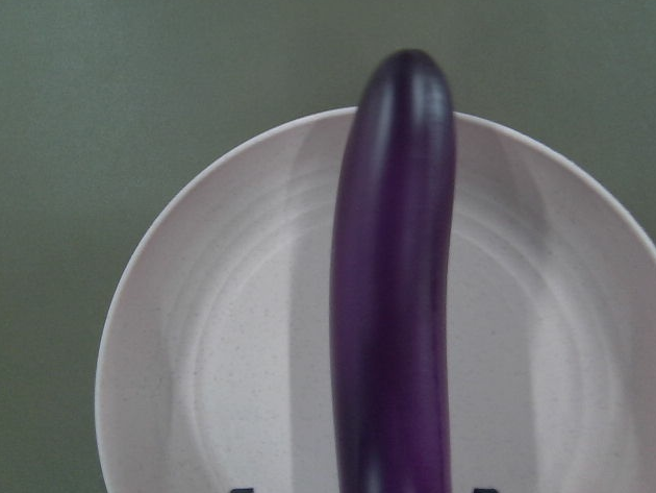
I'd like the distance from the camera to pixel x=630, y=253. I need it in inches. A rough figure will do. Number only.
7
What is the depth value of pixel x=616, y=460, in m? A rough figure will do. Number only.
0.18
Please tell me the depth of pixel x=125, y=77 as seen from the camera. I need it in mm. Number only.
240
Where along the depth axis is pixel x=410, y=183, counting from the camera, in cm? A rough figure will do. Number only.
18
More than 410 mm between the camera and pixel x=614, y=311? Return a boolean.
False
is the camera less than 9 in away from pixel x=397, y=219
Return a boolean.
True
